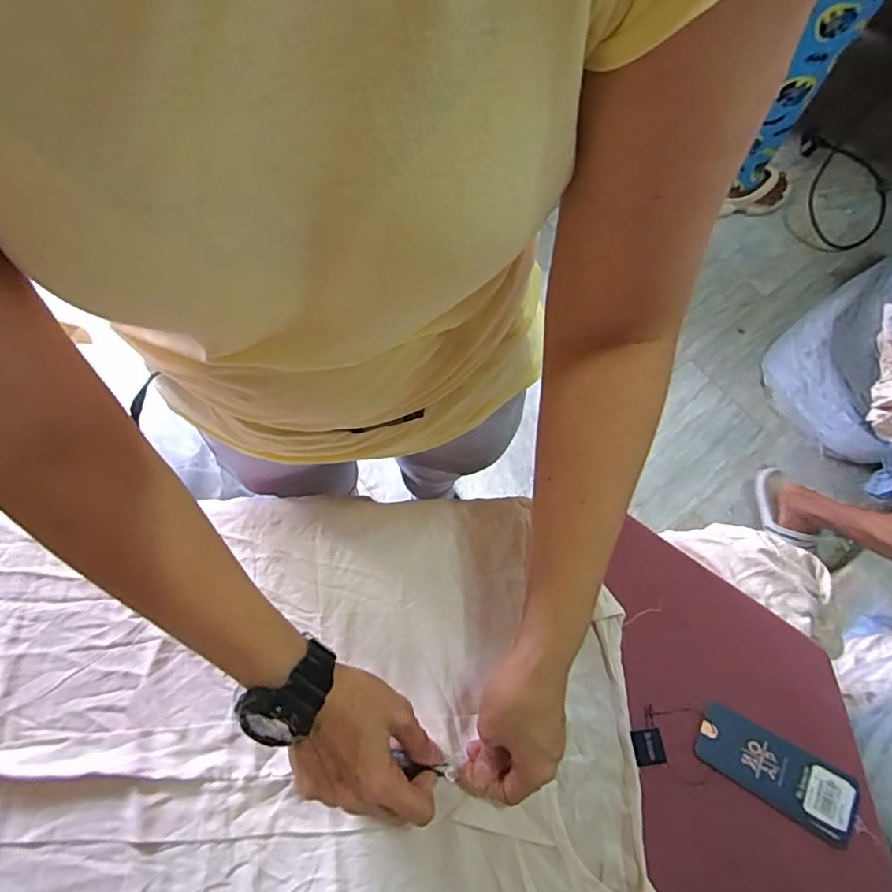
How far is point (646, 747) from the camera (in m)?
0.435
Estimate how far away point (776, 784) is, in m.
0.435
